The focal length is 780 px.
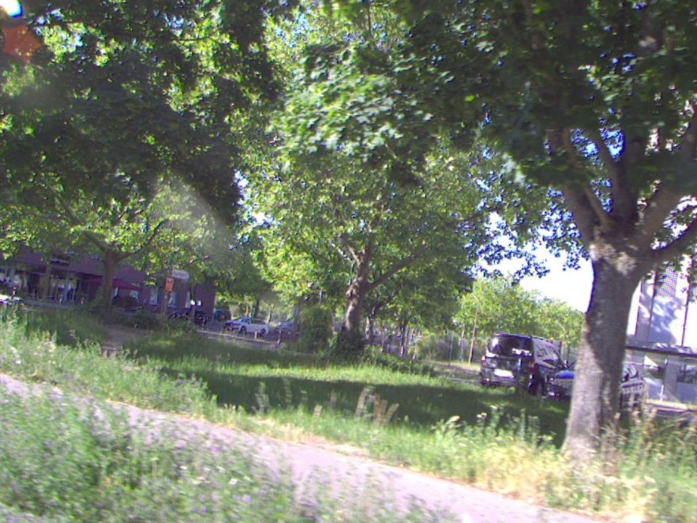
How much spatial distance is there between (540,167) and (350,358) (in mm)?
15616

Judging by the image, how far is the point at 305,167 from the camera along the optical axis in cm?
815

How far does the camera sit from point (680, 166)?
22.6ft

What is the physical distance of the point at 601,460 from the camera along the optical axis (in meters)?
7.56

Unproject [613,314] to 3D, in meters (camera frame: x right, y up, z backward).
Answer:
(2.79, -0.54, -8.07)

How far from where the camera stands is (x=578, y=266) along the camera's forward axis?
2378 cm

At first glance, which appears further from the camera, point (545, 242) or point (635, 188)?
point (545, 242)

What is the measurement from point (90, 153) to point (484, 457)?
10.1 metres

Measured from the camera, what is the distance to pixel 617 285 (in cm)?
810

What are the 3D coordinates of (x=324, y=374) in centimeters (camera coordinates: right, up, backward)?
(-63, -291, -2077)

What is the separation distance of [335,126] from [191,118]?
6.99 m

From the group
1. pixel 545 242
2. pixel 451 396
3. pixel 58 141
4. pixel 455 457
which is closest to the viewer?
pixel 455 457

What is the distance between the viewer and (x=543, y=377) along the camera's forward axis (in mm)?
20862

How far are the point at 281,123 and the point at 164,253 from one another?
39.3 m

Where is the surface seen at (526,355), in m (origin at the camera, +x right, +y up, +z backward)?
(4.60, -2.35, -19.84)

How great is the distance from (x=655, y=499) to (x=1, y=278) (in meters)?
74.6

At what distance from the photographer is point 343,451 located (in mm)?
8211

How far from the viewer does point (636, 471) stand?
711cm

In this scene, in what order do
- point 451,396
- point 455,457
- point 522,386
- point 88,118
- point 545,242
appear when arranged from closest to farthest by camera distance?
point 455,457
point 88,118
point 451,396
point 522,386
point 545,242

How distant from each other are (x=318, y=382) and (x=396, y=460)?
11.3 m

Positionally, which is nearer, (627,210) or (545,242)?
(627,210)

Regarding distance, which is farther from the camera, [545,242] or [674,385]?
[674,385]

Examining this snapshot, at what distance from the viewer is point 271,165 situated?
23257 mm
